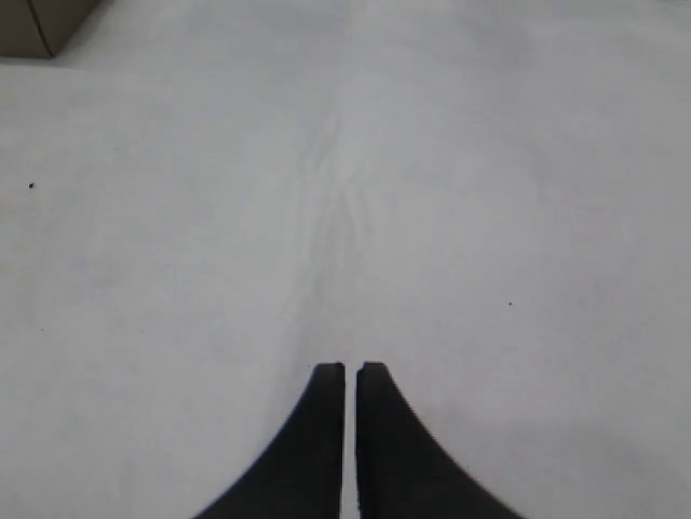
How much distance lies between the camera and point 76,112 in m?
0.31

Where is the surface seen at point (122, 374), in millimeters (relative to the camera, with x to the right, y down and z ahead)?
(-90, 55, 209)

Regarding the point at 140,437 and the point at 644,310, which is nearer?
the point at 140,437

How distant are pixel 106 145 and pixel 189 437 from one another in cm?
17.6

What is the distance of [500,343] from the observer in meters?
0.22

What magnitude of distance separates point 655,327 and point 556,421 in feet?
0.23

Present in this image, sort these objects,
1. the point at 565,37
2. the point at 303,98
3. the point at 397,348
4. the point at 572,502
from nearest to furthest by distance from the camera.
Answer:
1. the point at 572,502
2. the point at 397,348
3. the point at 303,98
4. the point at 565,37

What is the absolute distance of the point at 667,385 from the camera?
215 mm

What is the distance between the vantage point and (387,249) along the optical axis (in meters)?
0.26

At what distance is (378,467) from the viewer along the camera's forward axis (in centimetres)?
7.6

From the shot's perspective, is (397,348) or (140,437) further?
(397,348)

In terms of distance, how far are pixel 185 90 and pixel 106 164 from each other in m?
0.07

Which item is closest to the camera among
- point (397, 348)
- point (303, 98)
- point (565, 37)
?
point (397, 348)

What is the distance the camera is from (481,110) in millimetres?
328

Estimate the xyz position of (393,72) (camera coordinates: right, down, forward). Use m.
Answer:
(0.028, -0.107, 0.350)

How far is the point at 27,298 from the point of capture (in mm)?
229

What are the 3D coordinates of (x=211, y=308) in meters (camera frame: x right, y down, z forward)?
(-0.061, 0.032, 0.230)

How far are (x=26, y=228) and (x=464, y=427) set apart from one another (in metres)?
0.22

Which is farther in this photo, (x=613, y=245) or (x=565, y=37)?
(x=565, y=37)

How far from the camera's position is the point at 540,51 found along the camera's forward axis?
37.7 cm

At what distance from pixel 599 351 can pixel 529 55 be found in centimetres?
23.1

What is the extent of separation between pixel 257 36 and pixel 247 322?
23.2 cm

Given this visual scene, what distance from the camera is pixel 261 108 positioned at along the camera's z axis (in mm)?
321
